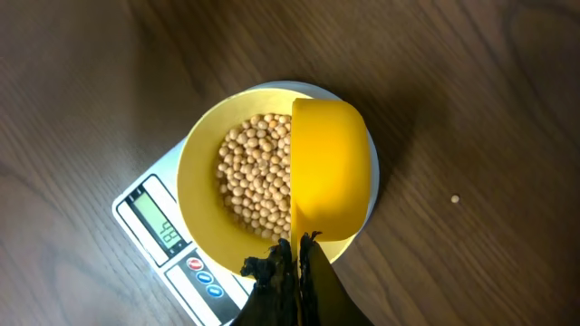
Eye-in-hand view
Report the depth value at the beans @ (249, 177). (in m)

0.212

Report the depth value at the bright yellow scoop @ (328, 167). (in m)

0.106

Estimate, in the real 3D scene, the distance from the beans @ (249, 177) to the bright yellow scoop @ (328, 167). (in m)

0.115

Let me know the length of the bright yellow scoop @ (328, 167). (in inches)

2.2

